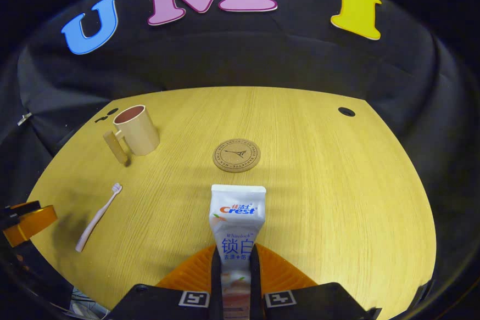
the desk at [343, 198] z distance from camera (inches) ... 10
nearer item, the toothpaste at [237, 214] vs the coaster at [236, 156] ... toothpaste
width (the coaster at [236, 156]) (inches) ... 4
